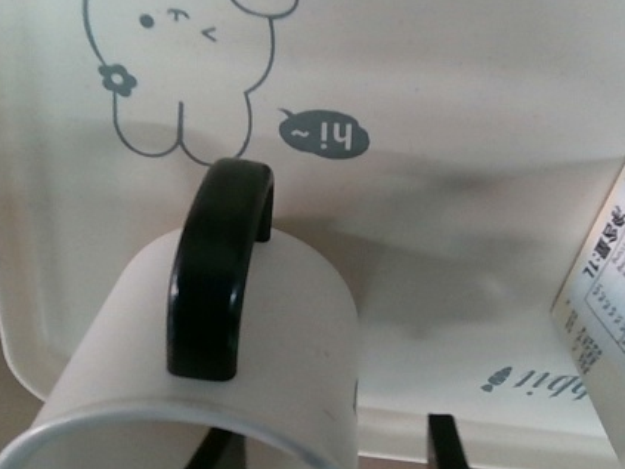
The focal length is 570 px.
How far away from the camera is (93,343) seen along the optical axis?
0.506 ft

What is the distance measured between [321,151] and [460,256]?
6.4cm

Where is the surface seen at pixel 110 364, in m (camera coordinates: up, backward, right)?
(-0.031, -0.142, -0.048)

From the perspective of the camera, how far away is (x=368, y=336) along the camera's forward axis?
0.745 feet

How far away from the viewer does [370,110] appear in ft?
0.58

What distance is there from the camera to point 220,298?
0.13m

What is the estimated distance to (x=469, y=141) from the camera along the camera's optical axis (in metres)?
0.18

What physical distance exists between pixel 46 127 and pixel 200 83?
0.05m

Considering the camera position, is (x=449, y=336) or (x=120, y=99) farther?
(x=449, y=336)

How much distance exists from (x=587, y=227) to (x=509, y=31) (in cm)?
7.6

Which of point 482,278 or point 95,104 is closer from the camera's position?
point 95,104

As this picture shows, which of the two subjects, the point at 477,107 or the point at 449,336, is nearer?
the point at 477,107

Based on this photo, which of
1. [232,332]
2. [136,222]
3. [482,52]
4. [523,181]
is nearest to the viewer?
[232,332]

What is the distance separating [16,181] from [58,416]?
9.8cm

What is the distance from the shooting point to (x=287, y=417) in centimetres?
13.4

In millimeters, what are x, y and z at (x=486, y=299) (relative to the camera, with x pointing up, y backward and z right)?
(-25, -213, 67)

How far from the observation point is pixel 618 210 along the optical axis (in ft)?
0.58

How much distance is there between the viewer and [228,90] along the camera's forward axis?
0.18 metres

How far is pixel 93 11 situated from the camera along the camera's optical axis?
166 mm

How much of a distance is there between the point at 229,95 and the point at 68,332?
0.396ft

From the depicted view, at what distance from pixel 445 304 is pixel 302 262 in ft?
0.21

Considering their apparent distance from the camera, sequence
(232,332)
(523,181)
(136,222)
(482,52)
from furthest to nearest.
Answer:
(136,222) → (523,181) → (482,52) → (232,332)

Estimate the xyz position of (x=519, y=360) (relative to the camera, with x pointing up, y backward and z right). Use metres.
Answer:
(-0.052, -0.229, 0.085)
